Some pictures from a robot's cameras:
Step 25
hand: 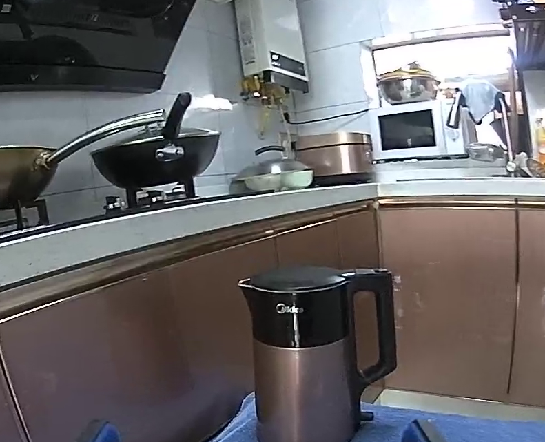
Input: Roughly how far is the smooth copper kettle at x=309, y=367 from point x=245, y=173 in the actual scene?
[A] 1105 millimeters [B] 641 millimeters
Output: [A]
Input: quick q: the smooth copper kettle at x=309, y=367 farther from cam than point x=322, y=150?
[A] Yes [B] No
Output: [B]
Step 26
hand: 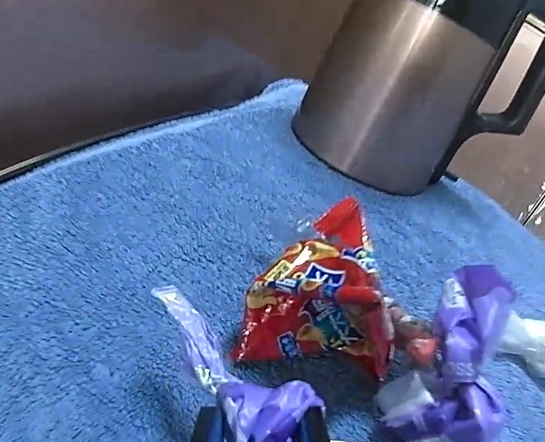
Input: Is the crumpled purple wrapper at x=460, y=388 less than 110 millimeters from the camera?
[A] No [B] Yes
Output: [A]
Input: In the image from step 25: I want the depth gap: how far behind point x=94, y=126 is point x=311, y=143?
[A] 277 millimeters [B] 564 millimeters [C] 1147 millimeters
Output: [B]
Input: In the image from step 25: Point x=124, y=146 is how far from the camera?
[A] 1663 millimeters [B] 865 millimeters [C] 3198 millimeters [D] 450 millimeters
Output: [B]
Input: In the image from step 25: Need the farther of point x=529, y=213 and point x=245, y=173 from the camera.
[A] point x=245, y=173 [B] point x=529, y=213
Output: [A]
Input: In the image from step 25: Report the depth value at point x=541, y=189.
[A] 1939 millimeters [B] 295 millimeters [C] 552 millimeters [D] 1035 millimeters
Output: [D]
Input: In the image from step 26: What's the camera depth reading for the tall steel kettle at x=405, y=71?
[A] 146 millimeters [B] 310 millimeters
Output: [B]
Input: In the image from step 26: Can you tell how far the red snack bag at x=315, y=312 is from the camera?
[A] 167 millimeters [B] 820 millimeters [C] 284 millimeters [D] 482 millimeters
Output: [A]
